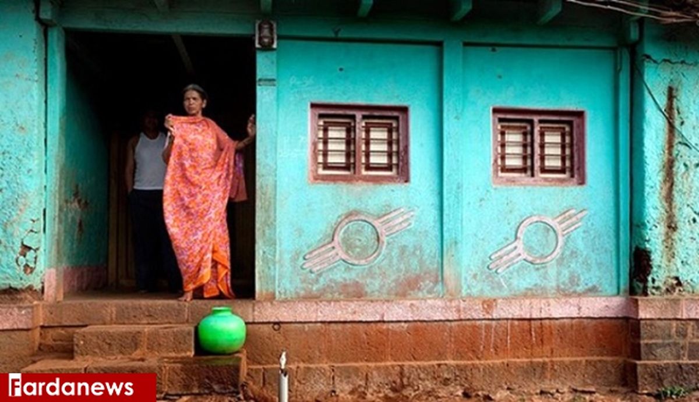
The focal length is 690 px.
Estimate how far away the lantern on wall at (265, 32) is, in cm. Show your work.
Edge pixels: (265, 19), (266, 50)
Actual size ≈ 28.7 cm
Apparent size = √((266 - 265)² + (50 - 19)²) = 31 px
Distance = focal length · actual size / apparent size = 690 · 28.7 / 31 = 638.8 cm
